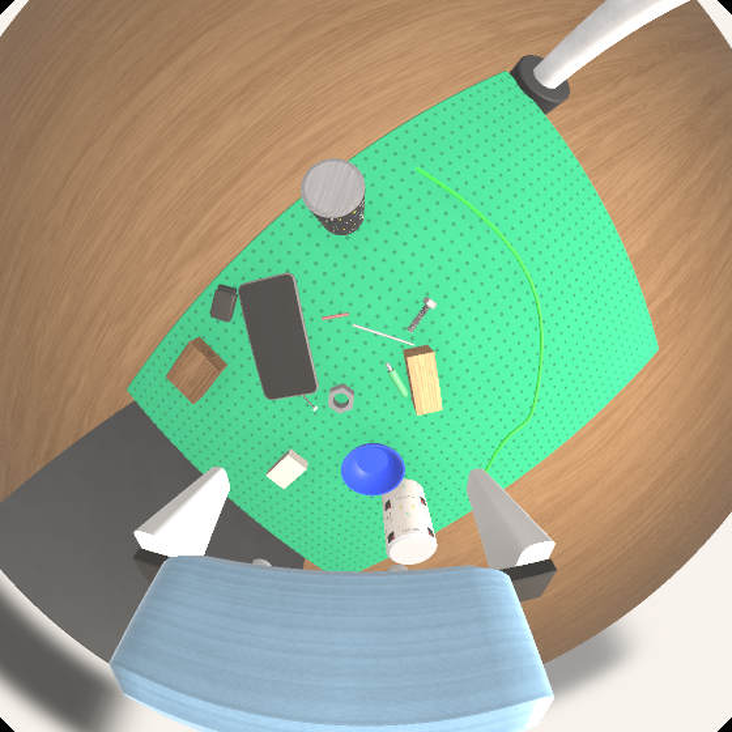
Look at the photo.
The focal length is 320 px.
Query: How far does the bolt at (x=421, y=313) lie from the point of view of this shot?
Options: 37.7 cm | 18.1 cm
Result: 37.7 cm
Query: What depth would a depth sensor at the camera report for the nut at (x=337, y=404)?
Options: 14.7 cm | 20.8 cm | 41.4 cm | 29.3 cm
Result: 41.4 cm
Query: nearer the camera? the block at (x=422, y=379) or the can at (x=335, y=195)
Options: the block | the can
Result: the can
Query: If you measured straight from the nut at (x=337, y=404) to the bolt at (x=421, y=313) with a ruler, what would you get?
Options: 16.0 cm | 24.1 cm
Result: 16.0 cm
